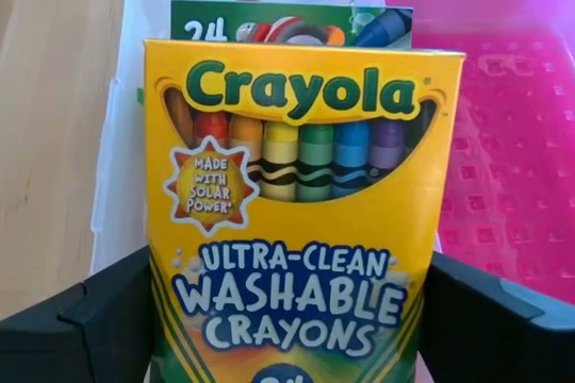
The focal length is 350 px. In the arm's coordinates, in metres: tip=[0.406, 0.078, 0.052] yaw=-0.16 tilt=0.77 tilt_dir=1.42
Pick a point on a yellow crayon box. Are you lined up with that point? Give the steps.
Yellow crayon box: at (297, 202)
Going straight down, the gripper lands at: (282, 251)
Offset right in the picture ~ 0.000 m
Offset up in the picture ~ 0.001 m
Picture right, in the arm's axes = (cos(yaw), sin(yaw)) = (cos(-0.16), sin(-0.16)) = (0.987, -0.159)
Picture up, in the arm's axes = (-sin(yaw), cos(yaw)) = (0.159, 0.987)
Move = offset right * picture right + offset up * picture up = 0.000 * (0.987, -0.159) + 0.001 * (0.159, 0.987) = (0.000, 0.001) m
Goal = tip + move = (0.406, 0.078) + (0.000, 0.001) = (0.406, 0.079) m
Distance to move = sqrt(0.000**2 + 0.001**2) = 0.001 m
Lined up (within 0.02 m)? 0.001 < 0.02, so yes
